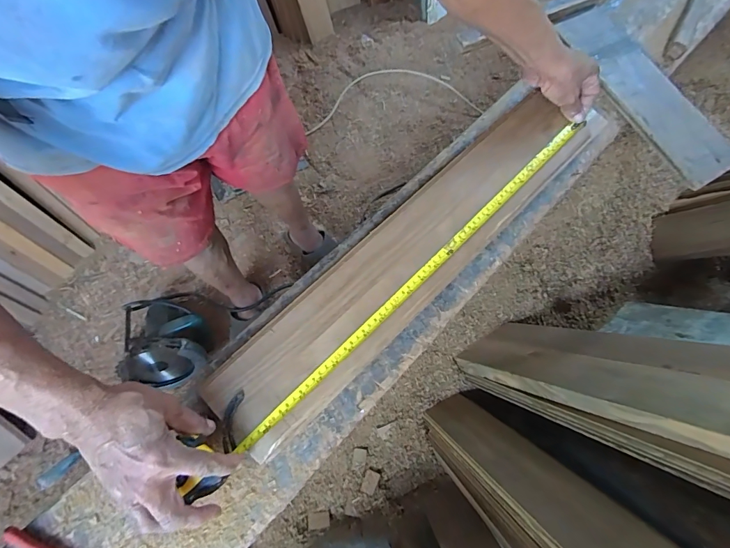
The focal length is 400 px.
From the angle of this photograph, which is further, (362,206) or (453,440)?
(362,206)

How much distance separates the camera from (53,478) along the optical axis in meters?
0.93

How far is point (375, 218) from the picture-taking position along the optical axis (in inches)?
22.22

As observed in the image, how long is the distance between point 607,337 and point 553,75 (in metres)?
0.51

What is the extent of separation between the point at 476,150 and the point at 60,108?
0.49 metres

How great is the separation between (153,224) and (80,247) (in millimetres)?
666

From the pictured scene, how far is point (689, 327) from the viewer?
28.97 inches

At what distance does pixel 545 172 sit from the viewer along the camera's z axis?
1.894 feet

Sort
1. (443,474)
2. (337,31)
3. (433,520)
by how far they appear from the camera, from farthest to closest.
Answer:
(337,31) → (443,474) → (433,520)

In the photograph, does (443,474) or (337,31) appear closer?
(443,474)

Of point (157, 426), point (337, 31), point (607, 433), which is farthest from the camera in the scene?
point (337, 31)

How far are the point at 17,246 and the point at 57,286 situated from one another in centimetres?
14.2

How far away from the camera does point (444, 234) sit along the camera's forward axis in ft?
1.73

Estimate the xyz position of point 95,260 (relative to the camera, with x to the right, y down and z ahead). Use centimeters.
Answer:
(-77.7, -3.9, 117.1)

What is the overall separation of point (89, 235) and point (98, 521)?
3.144ft

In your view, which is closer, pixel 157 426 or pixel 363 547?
pixel 157 426

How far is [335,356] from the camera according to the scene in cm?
46.7

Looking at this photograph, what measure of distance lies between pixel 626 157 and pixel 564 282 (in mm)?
355

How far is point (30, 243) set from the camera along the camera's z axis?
104.2cm

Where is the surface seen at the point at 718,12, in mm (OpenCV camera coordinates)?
(636, -470, 708)

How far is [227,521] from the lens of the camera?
43.8cm

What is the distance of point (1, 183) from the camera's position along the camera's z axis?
3.132ft

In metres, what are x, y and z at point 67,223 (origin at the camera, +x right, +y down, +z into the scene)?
(-0.801, -0.137, 1.099)
